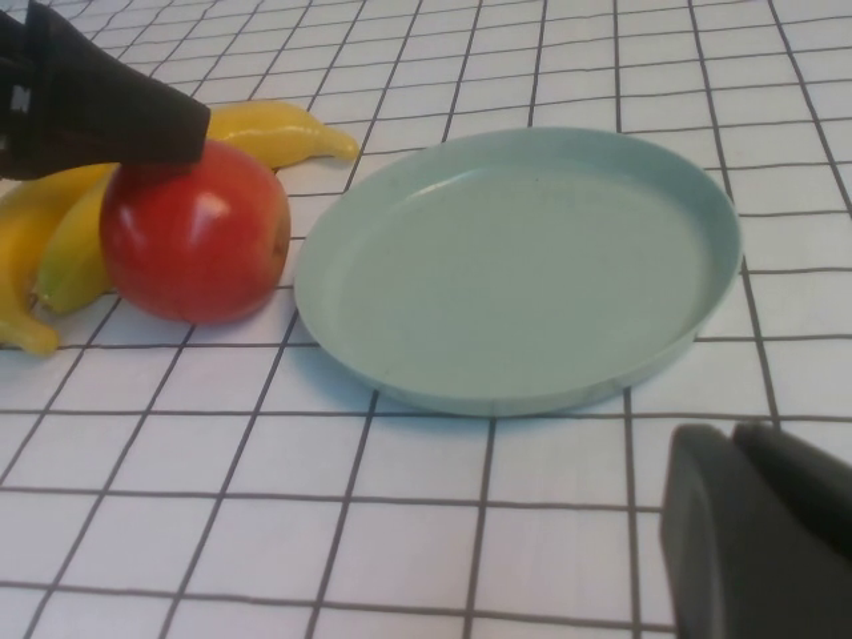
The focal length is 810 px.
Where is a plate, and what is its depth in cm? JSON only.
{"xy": [519, 272], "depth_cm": 36.4}
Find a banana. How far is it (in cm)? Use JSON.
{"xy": [33, 207], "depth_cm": 40.6}
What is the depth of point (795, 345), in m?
0.306
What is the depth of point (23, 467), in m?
0.334
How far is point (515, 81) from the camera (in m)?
0.516
